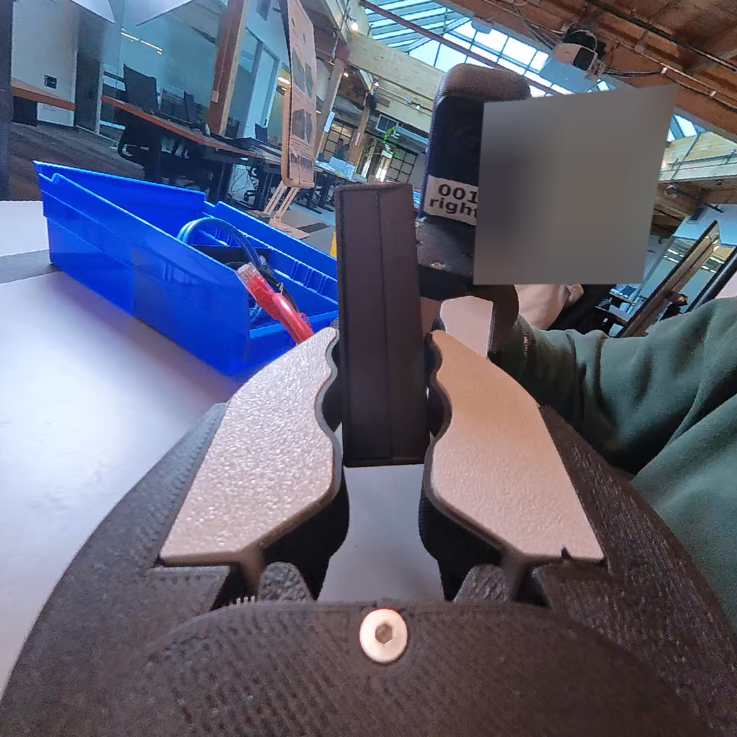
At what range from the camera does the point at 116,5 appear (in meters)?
0.63

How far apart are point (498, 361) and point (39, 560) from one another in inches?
13.64

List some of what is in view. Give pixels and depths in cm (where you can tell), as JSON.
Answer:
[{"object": "blue bin", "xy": [143, 268], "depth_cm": 38.7}, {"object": "blue cable", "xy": [208, 221]}, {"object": "black switch", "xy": [382, 299], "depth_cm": 11.4}]

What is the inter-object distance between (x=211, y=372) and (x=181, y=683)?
0.36 metres

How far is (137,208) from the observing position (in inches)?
20.23

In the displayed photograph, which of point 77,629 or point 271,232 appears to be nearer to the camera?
point 77,629

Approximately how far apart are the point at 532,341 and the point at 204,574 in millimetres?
399

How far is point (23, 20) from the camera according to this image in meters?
4.33

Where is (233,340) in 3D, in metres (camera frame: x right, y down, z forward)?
(-0.119, -0.027, 0.362)

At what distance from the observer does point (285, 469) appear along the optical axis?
0.257 ft

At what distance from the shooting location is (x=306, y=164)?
1245 mm

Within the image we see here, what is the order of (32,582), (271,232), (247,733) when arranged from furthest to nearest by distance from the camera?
1. (271,232)
2. (32,582)
3. (247,733)

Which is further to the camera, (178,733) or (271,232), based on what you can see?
(271,232)

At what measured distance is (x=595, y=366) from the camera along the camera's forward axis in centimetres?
41.9

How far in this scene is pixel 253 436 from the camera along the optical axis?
0.09 meters

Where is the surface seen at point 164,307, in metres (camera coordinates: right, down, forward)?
(-0.194, -0.060, 0.392)

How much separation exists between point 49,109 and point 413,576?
688.0 cm

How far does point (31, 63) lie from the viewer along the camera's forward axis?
179.39 inches
